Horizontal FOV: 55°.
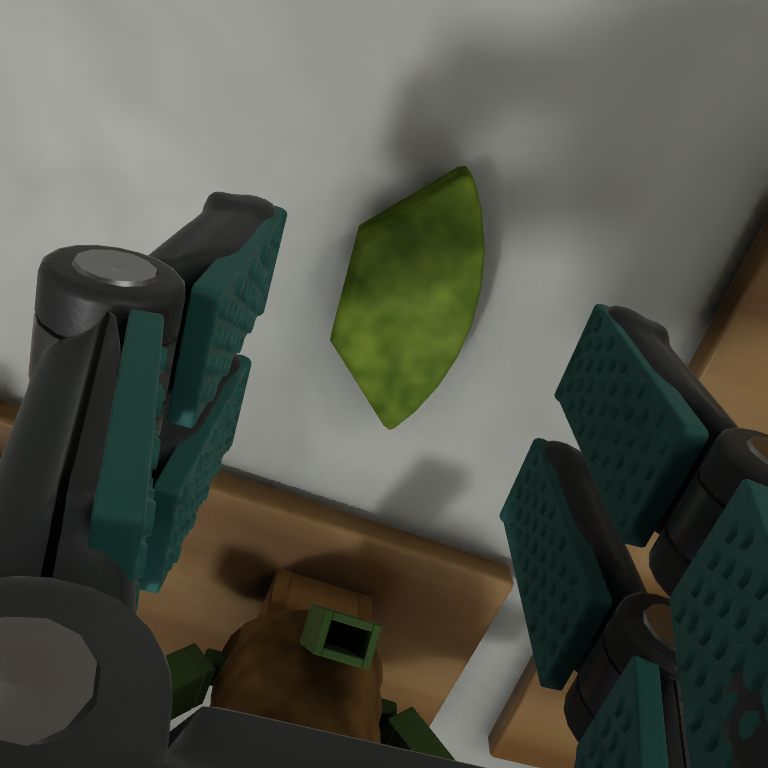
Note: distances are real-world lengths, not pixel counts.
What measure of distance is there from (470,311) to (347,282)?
0.111ft

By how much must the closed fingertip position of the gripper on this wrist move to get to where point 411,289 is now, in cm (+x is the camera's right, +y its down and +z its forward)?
(0.4, -3.1, 6.7)

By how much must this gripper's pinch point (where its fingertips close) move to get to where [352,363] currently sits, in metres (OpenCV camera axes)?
(-0.012, -0.011, 0.077)

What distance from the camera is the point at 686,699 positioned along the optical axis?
7.8 centimetres

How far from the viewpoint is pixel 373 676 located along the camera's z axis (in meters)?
0.22

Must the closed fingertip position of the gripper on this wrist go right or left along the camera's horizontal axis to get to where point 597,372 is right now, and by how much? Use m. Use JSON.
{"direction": "right", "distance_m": 0.033}

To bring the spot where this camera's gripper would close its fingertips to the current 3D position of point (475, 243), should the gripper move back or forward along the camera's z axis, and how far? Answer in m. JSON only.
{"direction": "forward", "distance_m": 0.061}

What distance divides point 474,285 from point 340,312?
3.7 cm

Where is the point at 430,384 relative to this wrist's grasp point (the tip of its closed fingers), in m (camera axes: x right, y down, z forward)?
(0.010, -0.005, 0.079)

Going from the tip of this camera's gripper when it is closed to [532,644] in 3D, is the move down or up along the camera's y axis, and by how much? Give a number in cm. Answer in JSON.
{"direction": "down", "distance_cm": 3.8}

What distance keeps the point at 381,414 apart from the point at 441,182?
0.07 meters

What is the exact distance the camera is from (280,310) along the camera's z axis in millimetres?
218

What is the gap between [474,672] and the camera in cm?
28.1

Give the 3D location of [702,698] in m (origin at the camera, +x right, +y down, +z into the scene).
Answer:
(0.032, 0.032, 0.075)

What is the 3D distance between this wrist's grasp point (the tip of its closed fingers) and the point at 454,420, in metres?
0.11

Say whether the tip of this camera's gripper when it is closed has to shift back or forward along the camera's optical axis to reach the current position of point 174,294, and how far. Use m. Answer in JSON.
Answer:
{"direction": "back", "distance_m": 0.046}

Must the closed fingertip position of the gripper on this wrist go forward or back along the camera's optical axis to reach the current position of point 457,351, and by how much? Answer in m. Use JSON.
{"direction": "forward", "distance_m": 0.075}

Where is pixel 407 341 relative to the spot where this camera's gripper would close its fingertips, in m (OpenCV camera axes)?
(0.003, -0.017, 0.073)

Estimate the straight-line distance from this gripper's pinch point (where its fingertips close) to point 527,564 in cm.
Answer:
3.6

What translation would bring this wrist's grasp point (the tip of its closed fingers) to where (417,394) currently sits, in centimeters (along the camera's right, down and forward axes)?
(0.6, -0.3, 8.1)
